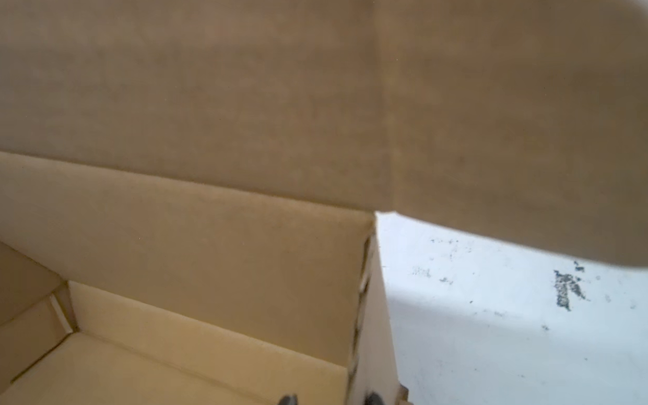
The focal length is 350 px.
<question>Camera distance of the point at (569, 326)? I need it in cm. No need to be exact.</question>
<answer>28 cm</answer>
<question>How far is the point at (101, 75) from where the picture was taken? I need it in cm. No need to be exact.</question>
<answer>7 cm</answer>
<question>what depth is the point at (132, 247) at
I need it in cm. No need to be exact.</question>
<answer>17 cm</answer>
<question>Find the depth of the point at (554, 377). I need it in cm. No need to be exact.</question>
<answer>25 cm</answer>
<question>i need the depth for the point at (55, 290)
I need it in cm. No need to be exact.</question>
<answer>27 cm</answer>
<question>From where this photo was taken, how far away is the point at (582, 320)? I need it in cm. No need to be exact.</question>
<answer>29 cm</answer>
